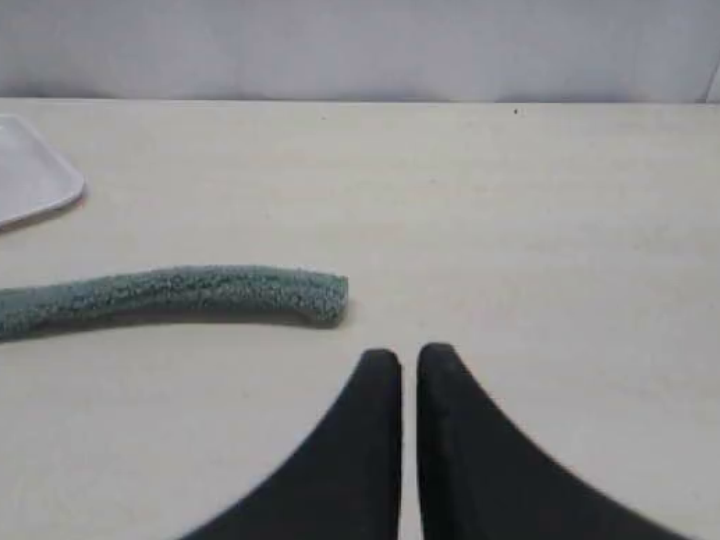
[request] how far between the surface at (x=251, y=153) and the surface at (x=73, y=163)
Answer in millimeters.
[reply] 144 mm
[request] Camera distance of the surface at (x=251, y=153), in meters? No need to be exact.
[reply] 0.60 m
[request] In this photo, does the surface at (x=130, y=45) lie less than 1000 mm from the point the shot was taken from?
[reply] Yes
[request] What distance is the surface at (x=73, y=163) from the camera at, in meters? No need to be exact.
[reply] 0.57 m
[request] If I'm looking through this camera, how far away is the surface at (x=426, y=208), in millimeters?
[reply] 528 mm
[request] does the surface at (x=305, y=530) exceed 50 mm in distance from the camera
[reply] Yes
